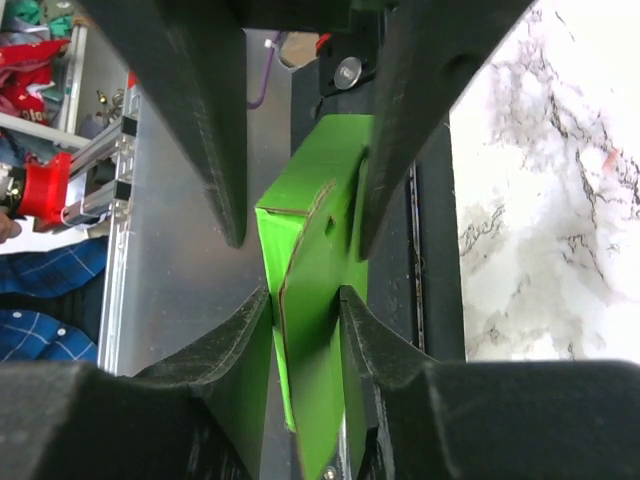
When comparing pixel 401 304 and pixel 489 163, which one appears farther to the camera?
pixel 401 304

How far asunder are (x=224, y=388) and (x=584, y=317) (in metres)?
0.218

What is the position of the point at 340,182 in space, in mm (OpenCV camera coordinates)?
(6, -19, 124)

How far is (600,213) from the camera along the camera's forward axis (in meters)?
0.217

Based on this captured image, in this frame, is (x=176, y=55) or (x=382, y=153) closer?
(x=176, y=55)

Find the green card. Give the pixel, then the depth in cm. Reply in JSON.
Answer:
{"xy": [311, 200], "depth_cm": 11.5}

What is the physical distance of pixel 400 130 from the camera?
0.099m

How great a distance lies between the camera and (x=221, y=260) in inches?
17.73

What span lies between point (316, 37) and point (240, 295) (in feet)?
0.913

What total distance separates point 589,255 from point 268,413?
11.47 inches

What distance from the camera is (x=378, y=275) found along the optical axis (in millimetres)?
310

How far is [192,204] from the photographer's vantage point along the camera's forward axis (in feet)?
1.684

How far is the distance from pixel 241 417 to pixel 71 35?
2266 mm

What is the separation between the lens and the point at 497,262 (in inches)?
9.86

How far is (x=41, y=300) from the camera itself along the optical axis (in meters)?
0.788

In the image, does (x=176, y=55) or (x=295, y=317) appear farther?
(x=295, y=317)

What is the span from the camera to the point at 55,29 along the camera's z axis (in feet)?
5.735

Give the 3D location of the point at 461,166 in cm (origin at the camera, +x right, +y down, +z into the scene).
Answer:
(9.8, -5.3, 27.6)
